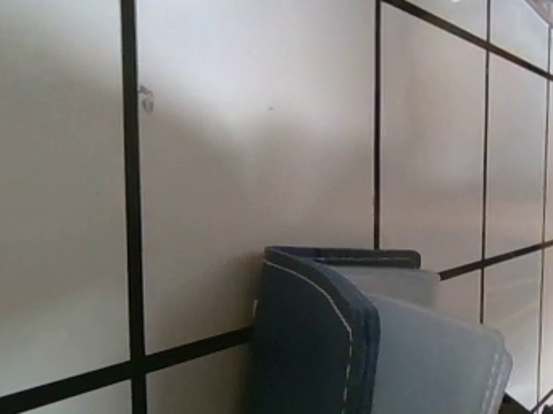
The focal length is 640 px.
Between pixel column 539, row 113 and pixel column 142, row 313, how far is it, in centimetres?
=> 29.0cm.
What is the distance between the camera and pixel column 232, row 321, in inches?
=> 6.2in.
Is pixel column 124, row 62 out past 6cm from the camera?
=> Yes.
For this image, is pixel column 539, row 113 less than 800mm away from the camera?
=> Yes.
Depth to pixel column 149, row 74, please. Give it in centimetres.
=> 13.8cm.
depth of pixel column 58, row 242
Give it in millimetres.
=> 122mm.
